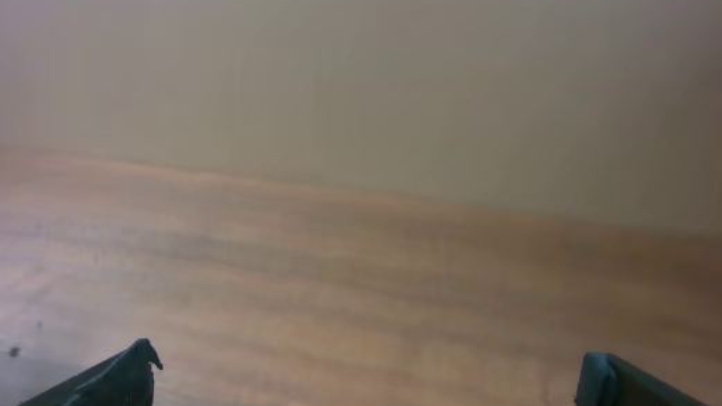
- Can you tell how far point (x=614, y=189) is from the camera?
- Approx. 0.573 metres.
- does point (x=270, y=218) exceed 0.7 metres in distance from the camera
- No.
- the depth at point (x=158, y=6)?
- Approx. 0.618 metres.
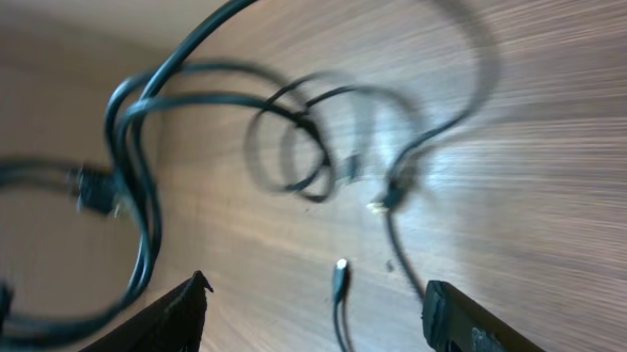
- Can you tell how far point (x=625, y=112) is from the camera?
- Approx. 0.211 metres.
- does point (x=319, y=146) exceed 0.2 metres in distance from the camera
- Yes.
- the depth at point (x=252, y=206)?
- Approx. 0.522 metres.
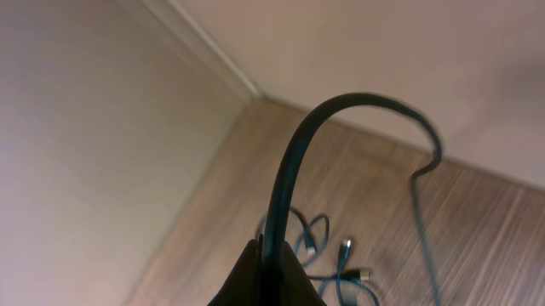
- Can you tell how far point (x=447, y=247) is from the camera?
- Approx. 0.354 metres.
- does point (x=430, y=258) exceed 0.5 metres in distance from the camera
- No.
- the depth at point (x=404, y=195)?
- Approx. 0.401 metres.
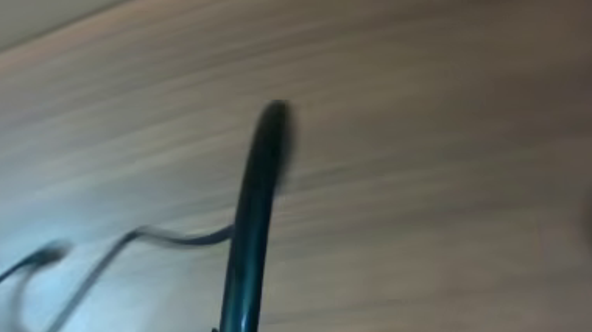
- Can you tell how far point (x=564, y=220) is from the camera?
- Approx. 0.385 metres.
- does point (x=502, y=28) exceed 0.33 metres in distance from the camera
- Yes.
- the depth at point (x=92, y=42)?
- Approx. 0.496 metres.
